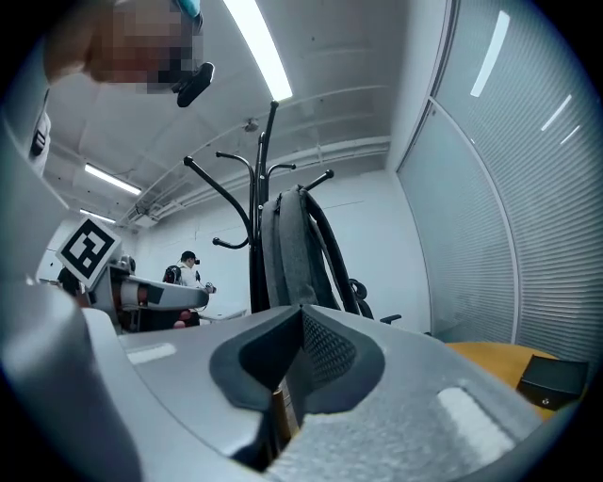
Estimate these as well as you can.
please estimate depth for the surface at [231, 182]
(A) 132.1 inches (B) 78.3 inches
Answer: (B)
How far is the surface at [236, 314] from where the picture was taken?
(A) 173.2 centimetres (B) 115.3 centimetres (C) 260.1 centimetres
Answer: (A)
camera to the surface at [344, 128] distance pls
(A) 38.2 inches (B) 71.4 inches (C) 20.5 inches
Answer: (B)
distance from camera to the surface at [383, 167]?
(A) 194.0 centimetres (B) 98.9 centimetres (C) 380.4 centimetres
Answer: (A)
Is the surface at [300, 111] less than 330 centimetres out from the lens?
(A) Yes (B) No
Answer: (A)
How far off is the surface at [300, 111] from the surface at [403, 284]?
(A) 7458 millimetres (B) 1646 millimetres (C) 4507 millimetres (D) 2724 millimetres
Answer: (D)
